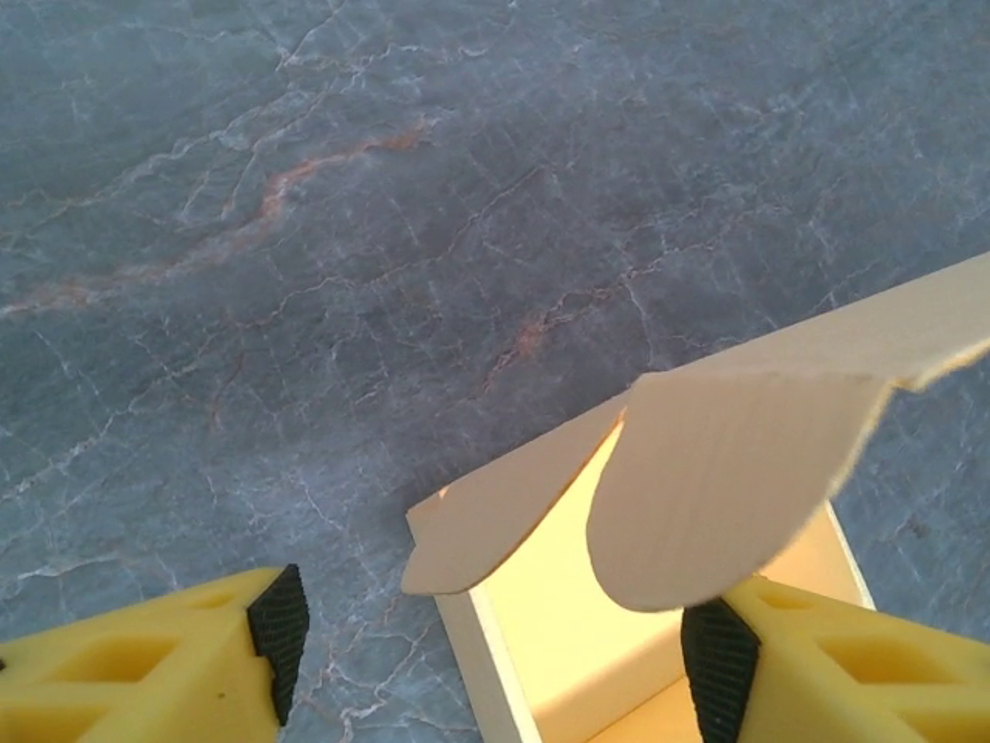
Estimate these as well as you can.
[INFO] the light orange-tan thin cardboard box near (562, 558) side relative to gripper (left/right): right
[INFO] the light orange-tan thin cardboard box ahead of fingertips along the gripper's axis: 11.0 centimetres
